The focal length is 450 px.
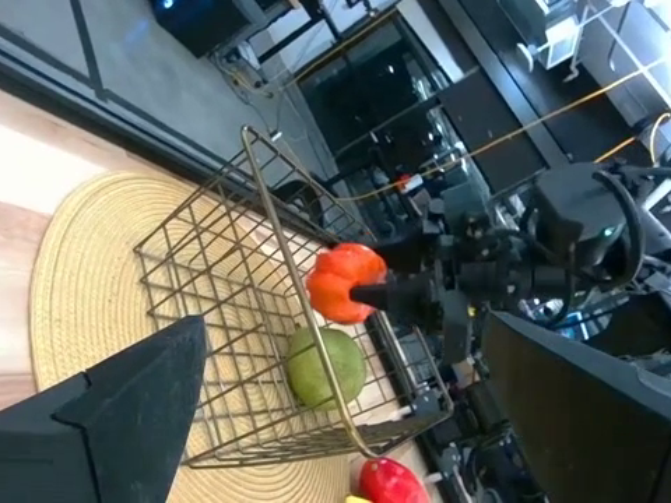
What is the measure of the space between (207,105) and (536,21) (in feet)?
9.140

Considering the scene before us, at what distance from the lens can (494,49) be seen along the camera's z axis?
3.864 m

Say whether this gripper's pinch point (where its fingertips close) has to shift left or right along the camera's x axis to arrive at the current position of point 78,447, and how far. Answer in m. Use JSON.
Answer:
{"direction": "left", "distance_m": 0.036}

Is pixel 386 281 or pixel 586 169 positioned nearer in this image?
pixel 586 169

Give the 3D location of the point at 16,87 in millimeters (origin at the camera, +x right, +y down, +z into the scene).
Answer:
(-209, -108, 280)

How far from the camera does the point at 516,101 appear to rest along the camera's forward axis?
3.832 metres

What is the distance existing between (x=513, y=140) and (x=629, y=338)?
354.3 cm

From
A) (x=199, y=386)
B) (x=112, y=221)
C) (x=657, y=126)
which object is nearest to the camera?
(x=199, y=386)

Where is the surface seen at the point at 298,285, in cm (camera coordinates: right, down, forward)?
(-2.0, 1.8, 24.1)

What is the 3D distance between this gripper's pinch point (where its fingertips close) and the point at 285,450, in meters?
0.227

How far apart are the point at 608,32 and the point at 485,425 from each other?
13.527ft

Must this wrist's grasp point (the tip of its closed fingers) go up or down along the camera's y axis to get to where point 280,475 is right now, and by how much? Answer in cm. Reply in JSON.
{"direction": "down", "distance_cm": 15.6}

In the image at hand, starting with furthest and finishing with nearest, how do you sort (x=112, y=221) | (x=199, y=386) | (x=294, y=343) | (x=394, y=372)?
(x=394, y=372) → (x=294, y=343) → (x=112, y=221) → (x=199, y=386)

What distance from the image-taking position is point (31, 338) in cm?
21.6

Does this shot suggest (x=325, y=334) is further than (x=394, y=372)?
No

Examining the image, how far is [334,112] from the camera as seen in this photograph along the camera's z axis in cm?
393.6

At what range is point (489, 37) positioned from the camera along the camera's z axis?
3.875m

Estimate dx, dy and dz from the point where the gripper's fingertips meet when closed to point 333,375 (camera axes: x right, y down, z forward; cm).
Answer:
(-0.4, 4.2, 11.6)

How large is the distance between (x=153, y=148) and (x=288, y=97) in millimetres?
3576

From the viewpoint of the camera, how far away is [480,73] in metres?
3.862

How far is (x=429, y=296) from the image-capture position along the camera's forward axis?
0.388 metres

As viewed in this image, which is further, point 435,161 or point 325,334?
point 435,161

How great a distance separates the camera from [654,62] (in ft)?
11.676

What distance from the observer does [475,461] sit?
0.729 metres

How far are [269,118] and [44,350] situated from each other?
11.781 feet

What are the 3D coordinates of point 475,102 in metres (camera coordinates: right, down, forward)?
(1.154, -1.233, 3.842)

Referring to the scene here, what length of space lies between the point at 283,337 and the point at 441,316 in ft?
0.557
